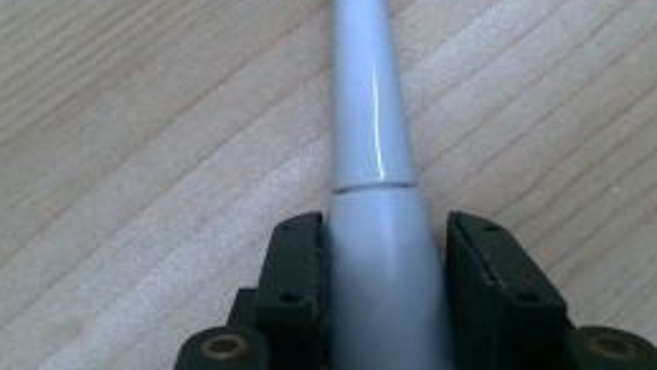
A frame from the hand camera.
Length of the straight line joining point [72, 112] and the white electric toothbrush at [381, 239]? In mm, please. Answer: 74 mm
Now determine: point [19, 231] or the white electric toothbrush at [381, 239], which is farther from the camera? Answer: point [19, 231]
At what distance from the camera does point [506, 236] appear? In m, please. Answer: 0.085 m
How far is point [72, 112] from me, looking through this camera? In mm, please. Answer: 118 mm
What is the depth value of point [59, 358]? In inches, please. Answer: 4.4 in
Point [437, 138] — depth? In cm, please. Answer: 11.5 cm
